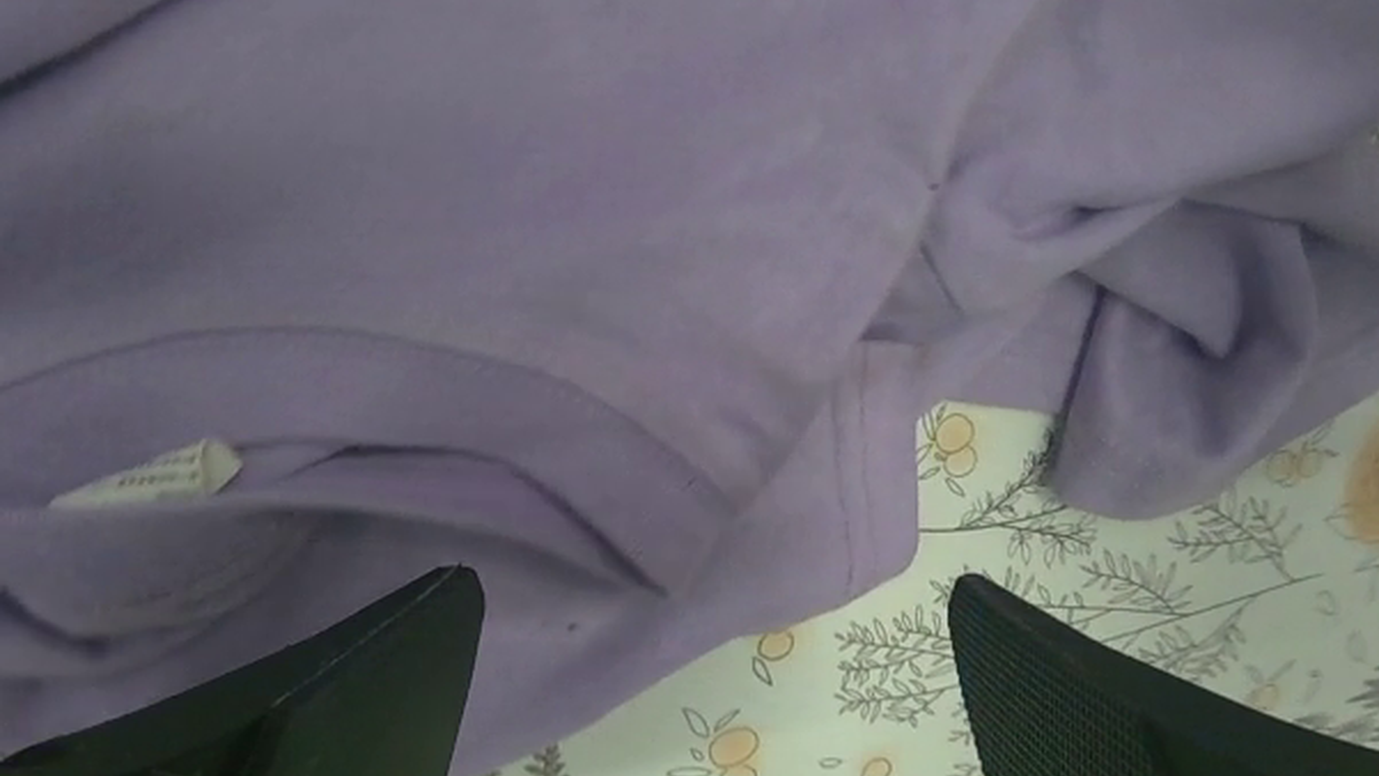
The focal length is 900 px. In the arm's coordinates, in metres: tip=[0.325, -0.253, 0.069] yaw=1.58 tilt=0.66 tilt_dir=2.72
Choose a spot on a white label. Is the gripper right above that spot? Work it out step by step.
White label: pixel (200, 469)
Going straight down, the gripper lands at: (691, 571)
Error right in the picture ≈ -0.078 m
Error up in the picture ≈ 0.021 m
Picture right, in the arm's axes = (cos(yaw), sin(yaw)) = (cos(1.58), sin(1.58)) = (-0.009, 1.000)
Picture up, in the arm's axes = (-sin(yaw), cos(yaw)) = (-1.000, -0.009)
Move = error right * picture right + error up * picture up = -0.078 * (-0.009, 1.000) + 0.021 * (-1.000, -0.009) = (-0.020, -0.078) m
Target = tip + move = (0.325, -0.253) + (-0.020, -0.078) = (0.305, -0.331) m
Length of the move = sqrt((-0.020)^2 + (-0.078)^2) = 0.081 m
Lined up (within 0.02 m)? 0.081 >= 0.02, so no
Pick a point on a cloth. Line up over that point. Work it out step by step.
Cloth: pixel (567, 255)
Going straight down, the gripper lands at: (691, 571)
Error right in the picture ≈ -0.019 m
Error up in the picture ≈ 0.053 m
Picture right, in the arm's axes = (cos(yaw), sin(yaw)) = (cos(1.58), sin(1.58)) = (-0.009, 1.000)
Picture up, in the arm's axes = (-sin(yaw), cos(yaw)) = (-1.000, -0.009)
Move = error right * picture right + error up * picture up = -0.019 * (-0.009, 1.000) + 0.053 * (-1.000, -0.009) = (-0.053, -0.019) m
Target = tip + move = (0.325, -0.253) + (-0.053, -0.019) = (0.272, -0.272) m
Length of the move = sqrt((-0.053)^2 + (-0.019)^2) = 0.056 m
Lined up to begin with (within 0.02 m)? 0.056 >= 0.02, so no
